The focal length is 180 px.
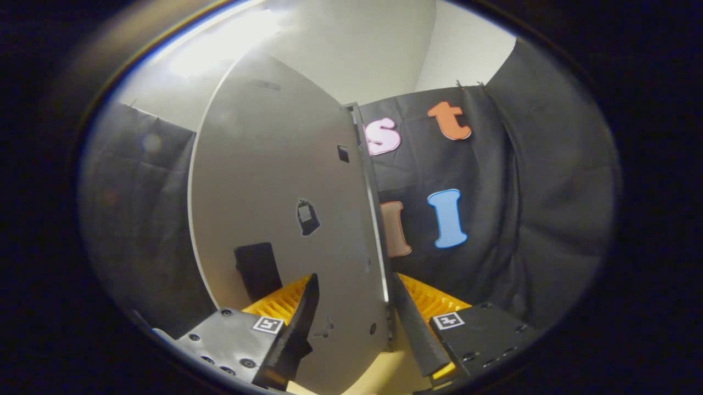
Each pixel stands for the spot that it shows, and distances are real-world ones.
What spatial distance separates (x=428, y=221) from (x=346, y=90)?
1.878 m

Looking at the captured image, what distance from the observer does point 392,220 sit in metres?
0.863

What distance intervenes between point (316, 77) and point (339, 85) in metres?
0.308

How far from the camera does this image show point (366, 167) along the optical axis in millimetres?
421

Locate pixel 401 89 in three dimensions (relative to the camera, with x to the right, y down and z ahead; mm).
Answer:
(552, -1651, 1749)

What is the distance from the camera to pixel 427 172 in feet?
2.602

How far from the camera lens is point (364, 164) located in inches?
16.64

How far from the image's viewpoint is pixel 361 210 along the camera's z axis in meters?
0.365

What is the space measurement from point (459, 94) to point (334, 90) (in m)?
1.481

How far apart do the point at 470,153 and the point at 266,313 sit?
93.0cm

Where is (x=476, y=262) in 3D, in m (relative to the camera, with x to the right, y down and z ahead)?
(0.586, 0.324, 0.693)

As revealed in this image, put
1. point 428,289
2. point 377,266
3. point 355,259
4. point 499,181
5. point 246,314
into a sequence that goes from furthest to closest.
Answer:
point 499,181, point 377,266, point 355,259, point 428,289, point 246,314

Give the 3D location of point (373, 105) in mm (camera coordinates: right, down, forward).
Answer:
(99, -667, 905)

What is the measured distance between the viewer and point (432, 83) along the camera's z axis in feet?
4.099

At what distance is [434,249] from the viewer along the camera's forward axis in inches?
30.92

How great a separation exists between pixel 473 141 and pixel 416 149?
1.001ft

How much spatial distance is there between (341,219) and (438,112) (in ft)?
2.848

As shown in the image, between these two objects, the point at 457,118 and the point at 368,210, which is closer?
the point at 368,210

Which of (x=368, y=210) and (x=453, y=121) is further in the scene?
(x=453, y=121)

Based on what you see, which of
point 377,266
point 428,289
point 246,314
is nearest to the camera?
point 246,314

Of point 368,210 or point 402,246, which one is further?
point 402,246

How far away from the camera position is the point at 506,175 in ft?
2.038

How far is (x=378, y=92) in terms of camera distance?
5.914 feet
